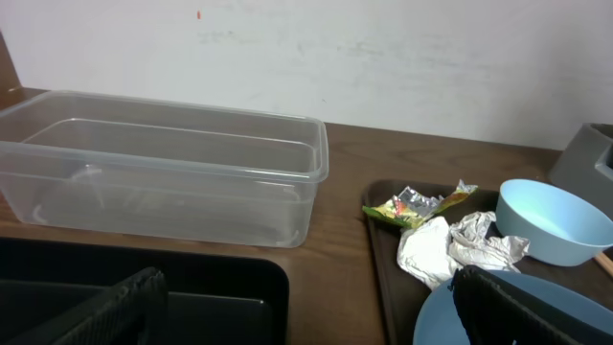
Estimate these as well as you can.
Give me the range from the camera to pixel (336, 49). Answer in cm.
54.3 cm.
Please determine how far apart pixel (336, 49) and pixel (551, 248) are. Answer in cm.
42.2 cm.
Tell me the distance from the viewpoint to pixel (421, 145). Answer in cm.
58.1 cm.
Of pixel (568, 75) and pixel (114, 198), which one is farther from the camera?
Pixel (568, 75).
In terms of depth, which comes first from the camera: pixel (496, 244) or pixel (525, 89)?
Pixel (496, 244).
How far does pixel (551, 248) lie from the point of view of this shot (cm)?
31.8 cm.
